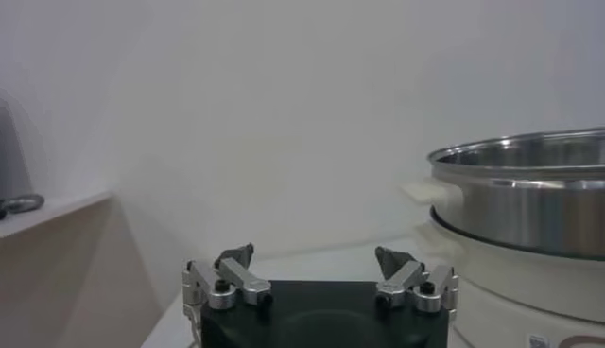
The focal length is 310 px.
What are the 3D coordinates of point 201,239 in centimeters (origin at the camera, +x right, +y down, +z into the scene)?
(-22.7, 13.6, 70.0)

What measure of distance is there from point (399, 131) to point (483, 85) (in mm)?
200

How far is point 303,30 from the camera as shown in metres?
0.614

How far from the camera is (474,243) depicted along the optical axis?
12.05 inches

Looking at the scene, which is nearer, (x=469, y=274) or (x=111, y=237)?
(x=469, y=274)

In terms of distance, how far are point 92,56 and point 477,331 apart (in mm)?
789

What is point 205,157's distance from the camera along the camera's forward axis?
663mm

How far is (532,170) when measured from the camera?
0.833ft

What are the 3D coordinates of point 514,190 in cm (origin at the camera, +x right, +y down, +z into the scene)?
(18.3, 1.0, 26.6)

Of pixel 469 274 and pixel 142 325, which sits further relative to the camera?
pixel 142 325

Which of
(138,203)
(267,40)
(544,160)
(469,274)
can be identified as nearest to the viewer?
(469,274)

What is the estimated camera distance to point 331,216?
2.269ft

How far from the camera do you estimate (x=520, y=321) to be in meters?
0.286

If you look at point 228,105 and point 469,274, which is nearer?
point 469,274

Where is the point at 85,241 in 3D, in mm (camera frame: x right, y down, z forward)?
(-492, 141, 701)

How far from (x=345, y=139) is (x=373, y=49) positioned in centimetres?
18.7

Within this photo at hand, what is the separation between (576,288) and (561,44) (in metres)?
0.628

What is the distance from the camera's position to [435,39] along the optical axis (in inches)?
24.56

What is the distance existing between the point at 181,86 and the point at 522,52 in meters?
0.706

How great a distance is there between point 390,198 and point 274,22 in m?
0.436

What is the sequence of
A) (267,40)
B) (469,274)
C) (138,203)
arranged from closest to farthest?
(469,274), (267,40), (138,203)

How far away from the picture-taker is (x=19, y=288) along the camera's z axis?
718 millimetres

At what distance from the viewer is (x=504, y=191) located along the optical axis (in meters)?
0.274
